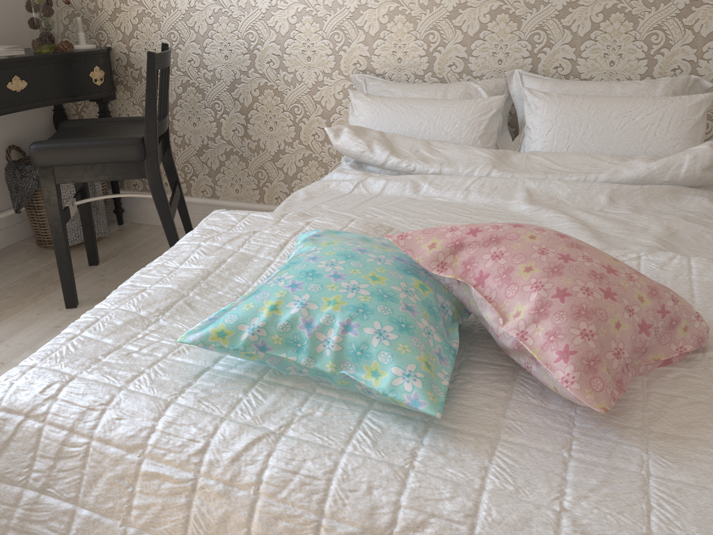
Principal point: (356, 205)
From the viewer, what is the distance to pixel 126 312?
1012 mm

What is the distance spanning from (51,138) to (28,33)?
68cm

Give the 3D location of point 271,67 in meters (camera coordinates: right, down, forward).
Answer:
(-0.35, -0.56, 2.49)

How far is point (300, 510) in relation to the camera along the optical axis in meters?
0.68

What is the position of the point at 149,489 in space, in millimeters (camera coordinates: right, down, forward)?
(-251, 343, 744)

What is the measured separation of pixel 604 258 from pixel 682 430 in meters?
0.24

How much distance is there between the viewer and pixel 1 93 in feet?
7.17

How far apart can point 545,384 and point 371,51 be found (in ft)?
5.82

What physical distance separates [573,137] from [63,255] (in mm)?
1698

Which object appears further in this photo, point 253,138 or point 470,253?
point 253,138

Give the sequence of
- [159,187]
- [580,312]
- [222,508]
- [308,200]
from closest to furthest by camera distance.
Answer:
[222,508] < [580,312] < [308,200] < [159,187]

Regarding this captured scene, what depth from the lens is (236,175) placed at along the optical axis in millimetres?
2706

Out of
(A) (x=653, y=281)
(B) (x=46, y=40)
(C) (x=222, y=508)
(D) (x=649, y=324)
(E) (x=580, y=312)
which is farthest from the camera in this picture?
(B) (x=46, y=40)

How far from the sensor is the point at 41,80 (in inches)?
92.0

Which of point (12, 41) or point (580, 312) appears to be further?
point (12, 41)

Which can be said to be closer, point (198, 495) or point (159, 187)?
point (198, 495)

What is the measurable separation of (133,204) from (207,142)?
54cm

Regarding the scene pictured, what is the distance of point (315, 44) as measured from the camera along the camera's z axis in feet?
7.89

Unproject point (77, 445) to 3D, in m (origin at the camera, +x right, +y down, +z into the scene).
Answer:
(-0.36, 0.31, 0.79)

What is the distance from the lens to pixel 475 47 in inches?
87.0

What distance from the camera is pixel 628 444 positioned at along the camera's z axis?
2.34 ft

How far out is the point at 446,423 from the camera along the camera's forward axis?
0.76m

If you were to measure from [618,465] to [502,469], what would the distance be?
13cm
